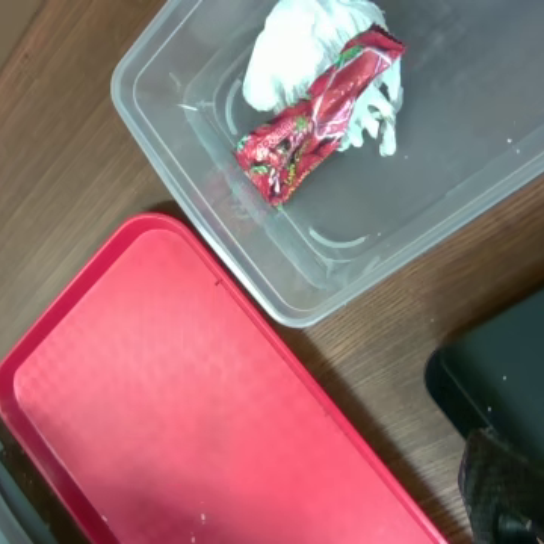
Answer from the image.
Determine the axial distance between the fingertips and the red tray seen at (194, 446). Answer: Around 0.254 metres to go.
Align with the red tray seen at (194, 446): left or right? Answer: That's left.
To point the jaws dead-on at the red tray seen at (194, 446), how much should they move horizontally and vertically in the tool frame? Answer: It's 0.029 metres to the left and 0.247 metres down in the gripper's frame.
